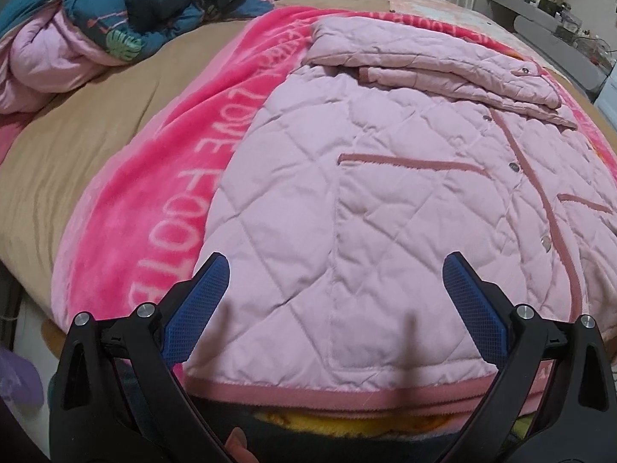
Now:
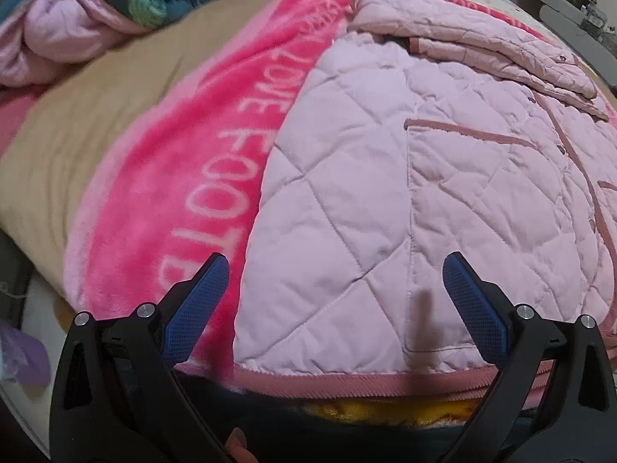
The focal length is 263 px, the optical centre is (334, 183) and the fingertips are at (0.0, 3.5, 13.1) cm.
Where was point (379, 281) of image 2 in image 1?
[300, 307]
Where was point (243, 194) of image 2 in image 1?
[194, 229]
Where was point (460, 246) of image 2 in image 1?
[378, 276]
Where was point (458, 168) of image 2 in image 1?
[384, 200]
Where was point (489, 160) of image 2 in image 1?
[418, 190]
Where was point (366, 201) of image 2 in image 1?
[289, 236]
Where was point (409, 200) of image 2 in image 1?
[333, 233]
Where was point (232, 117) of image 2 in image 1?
[190, 157]
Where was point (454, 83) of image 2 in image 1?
[400, 111]
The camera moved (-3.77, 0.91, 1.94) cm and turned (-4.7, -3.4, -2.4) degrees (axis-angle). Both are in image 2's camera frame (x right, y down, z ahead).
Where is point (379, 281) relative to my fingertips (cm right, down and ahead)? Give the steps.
Match in image 1: (300, 307)
Lens distortion: too large to triangulate
Depth: about 12.8 cm
Right of the camera: about 2.3 cm
Down from the camera: about 5.1 cm
From the fingertips = (right, down, depth) - fingertips = (2.3, 5.1, 12.8) - (0.0, 3.5, 13.1) = (2.3, 1.6, -0.3) cm
Between the fingers? maybe
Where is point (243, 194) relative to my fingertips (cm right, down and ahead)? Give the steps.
Match in image 1: (194, 229)
Lens distortion: too large to triangulate
Depth: about 17.9 cm
Right of the camera: about -6.5 cm
Down from the camera: about 0.8 cm
From the fingertips = (right, down, depth) - fingertips = (-6.5, 0.8, 17.9) - (0.0, 3.5, 13.1) = (-6.5, -2.7, 4.8) cm
Between the fingers? no
